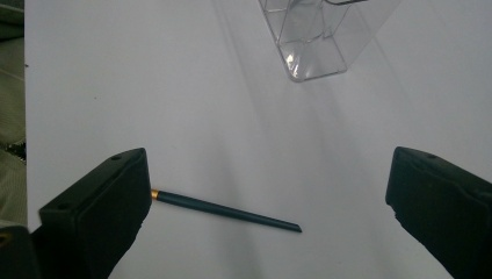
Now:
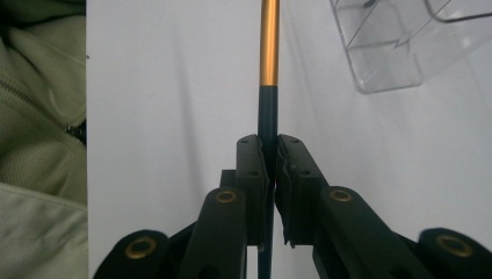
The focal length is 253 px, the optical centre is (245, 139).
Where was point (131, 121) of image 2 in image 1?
[74, 124]
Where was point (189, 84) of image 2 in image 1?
[132, 85]
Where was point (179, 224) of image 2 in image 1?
hidden
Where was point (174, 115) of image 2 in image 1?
[118, 115]
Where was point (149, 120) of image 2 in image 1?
[92, 121]
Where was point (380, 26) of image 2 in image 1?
[295, 17]
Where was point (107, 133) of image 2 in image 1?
[48, 137]
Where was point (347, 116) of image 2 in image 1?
[284, 103]
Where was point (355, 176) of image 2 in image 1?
[296, 155]
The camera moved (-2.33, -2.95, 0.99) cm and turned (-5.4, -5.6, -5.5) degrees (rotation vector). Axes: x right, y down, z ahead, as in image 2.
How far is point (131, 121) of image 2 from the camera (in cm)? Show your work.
Match in image 1: (74, 124)
Lens distortion: small
Corrected for the turn = (74, 124) rotated by (5.4, 5.6, 5.5) degrees = (109, 87)
Disparity in y = 87 - 121 = -34 px
Pixels from centre = 87 - 139 = -52 px
Depth = (focal length * move down - pixels from centre * move ahead) / disparity = (253 * (-2.95) - (-52) * 0.99) / (-34) = (-746.35 - (-51.48)) / (-34) = -694.87 / (-34) = 20.4 cm
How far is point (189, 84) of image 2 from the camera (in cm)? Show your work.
Match in image 1: (132, 85)
Lens distortion: small
Corrected for the turn = (132, 85) rotated by (5.4, 5.6, 5.5) degrees = (165, 53)
Disparity in y = 53 - 84 = -31 px
Pixels from centre = 53 - 139 = -86 px
Depth = (focal length * move down - pixels from centre * move ahead) / disparity = (253 * (-2.95) - (-86) * 0.99) / (-31) = (-746.35 - (-85.14)) / (-31) = -661.21 / (-31) = 21.3 cm
